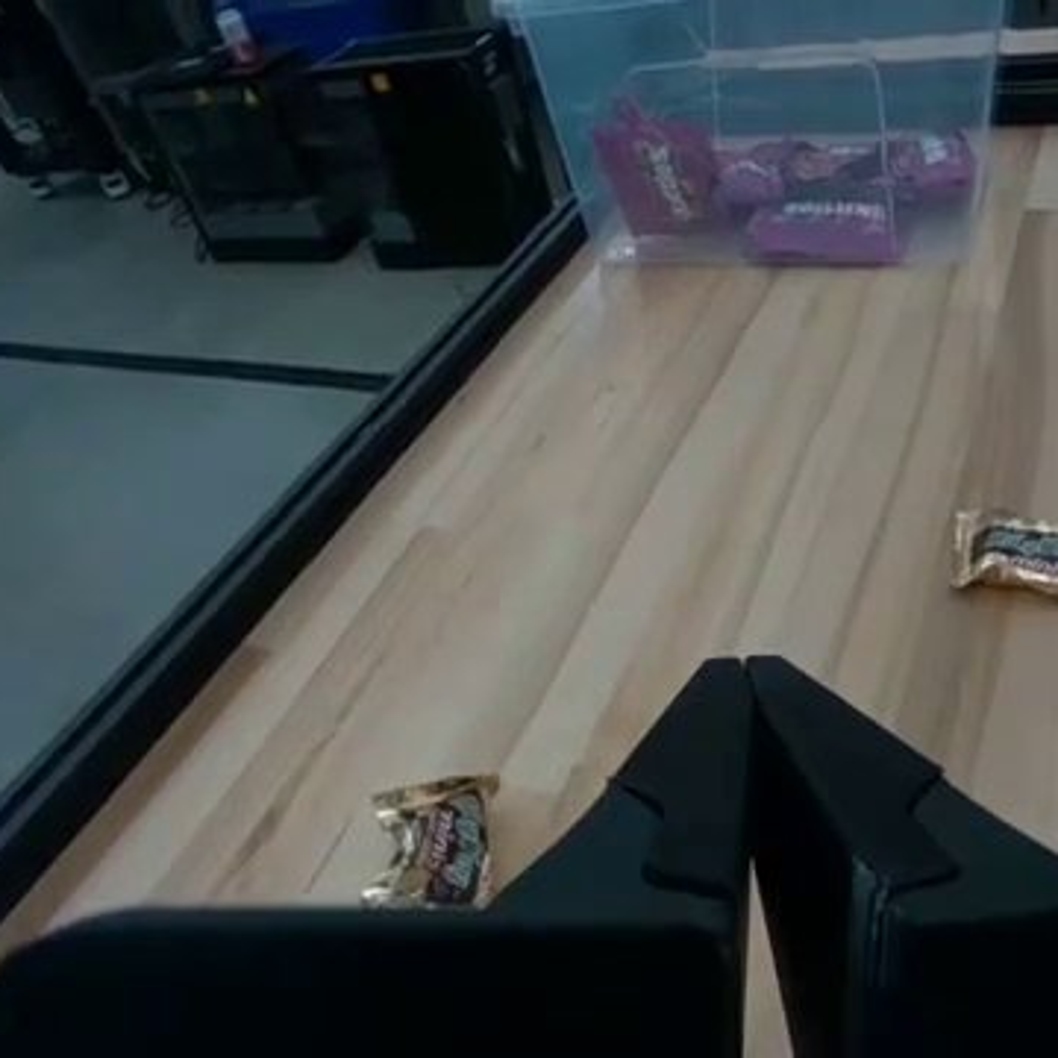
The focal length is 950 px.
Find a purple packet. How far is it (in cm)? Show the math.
Location: (656, 157)
Opposite edges: (647, 119), (675, 230)
Apparent span = √((675 − 647)² + (230 − 119)²) = 114 px
Real span ≈ 5.9 cm
Depth = focal length × real span ÷ apparent span = 950 × 5.9 ÷ 114 = 49.2 cm
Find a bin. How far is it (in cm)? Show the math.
Location: (768, 121)
Opposite edges: (556, 132), (985, 132)
Apparent span = 985 − 556 = 429 px
Real span ≈ 21.6 cm
Depth = focal length × real span ÷ apparent span = 950 × 21.6 ÷ 429 = 47.8 cm
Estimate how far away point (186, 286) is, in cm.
286.6
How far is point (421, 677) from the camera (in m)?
0.341
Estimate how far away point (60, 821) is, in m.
0.314
